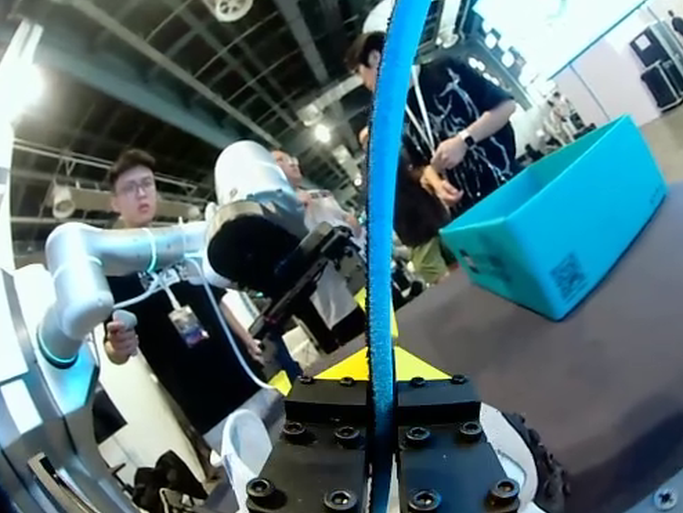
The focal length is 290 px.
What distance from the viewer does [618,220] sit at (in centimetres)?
23.9

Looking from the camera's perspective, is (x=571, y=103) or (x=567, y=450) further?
(x=571, y=103)

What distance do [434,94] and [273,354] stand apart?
964 millimetres

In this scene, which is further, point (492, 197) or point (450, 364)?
point (492, 197)

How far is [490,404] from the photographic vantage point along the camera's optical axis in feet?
0.779

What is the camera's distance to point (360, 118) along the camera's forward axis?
6305 millimetres

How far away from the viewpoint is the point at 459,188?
0.886 meters

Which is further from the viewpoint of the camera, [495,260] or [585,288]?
[495,260]

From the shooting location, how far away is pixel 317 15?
387.2 centimetres

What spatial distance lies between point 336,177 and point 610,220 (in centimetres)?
700.9

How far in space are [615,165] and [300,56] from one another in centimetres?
609.6

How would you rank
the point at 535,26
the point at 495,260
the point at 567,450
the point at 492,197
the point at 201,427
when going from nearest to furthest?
1. the point at 567,450
2. the point at 495,260
3. the point at 492,197
4. the point at 201,427
5. the point at 535,26

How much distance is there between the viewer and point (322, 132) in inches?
256.08

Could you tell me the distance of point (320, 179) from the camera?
7.035 meters

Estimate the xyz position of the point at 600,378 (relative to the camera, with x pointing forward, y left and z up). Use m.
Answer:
(0.149, -0.203, -0.105)

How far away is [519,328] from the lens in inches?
12.58

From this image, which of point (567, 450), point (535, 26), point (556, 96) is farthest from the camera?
point (556, 96)

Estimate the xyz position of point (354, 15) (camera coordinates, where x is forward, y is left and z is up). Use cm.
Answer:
(412.7, -5.3, 451.7)

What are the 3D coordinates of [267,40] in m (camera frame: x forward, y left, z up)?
(4.120, 1.515, 3.844)

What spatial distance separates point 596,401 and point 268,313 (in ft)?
0.956

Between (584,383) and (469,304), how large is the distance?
35.6 cm

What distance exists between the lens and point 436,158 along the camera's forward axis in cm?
83.3

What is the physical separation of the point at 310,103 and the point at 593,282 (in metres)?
6.715
